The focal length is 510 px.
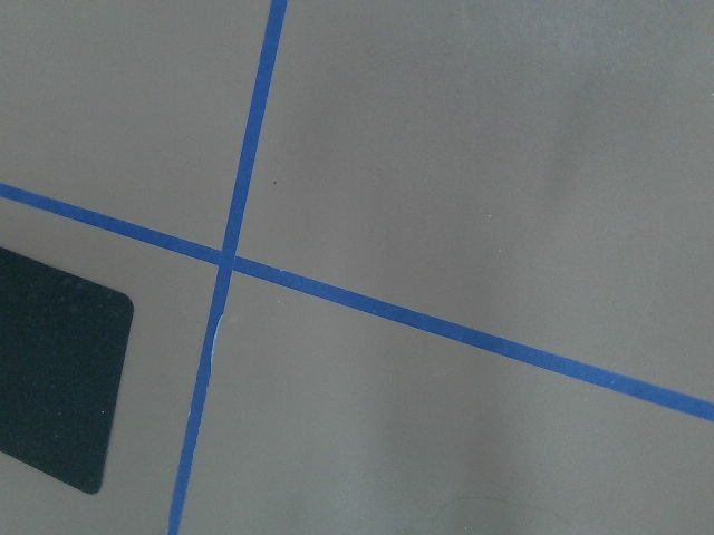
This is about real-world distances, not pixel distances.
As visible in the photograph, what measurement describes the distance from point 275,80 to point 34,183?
0.636ft

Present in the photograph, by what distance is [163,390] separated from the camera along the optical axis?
0.362 m

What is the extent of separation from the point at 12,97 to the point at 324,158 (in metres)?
0.230

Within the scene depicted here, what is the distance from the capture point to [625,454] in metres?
0.294

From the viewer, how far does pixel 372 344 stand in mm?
320

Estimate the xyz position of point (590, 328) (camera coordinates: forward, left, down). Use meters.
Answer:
(0.287, -0.130, 0.035)

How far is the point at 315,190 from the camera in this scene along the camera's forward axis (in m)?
0.313

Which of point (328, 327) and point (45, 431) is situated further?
point (45, 431)

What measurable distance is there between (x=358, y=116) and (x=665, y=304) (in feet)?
0.651

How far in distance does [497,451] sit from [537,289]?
10.3 centimetres

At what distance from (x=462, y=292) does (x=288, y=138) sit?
13.9cm

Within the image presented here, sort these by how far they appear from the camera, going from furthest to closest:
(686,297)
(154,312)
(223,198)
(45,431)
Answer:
1. (45,431)
2. (154,312)
3. (223,198)
4. (686,297)

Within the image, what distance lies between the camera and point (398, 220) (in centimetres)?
30.3

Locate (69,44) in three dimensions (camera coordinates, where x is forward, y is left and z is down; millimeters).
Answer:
(338, 190, -146)

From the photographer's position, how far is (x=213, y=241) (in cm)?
33.5

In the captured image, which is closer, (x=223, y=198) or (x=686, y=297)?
(x=686, y=297)

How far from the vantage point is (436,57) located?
11.19 inches

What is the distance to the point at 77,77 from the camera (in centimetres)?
34.1

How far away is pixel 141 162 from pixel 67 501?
27.3cm

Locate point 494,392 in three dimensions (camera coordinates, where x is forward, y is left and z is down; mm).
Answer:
(306, -82, 76)

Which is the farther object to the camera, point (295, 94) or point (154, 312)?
point (154, 312)

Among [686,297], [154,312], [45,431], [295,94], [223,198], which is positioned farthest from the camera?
[45,431]

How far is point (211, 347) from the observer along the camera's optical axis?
13.66 inches
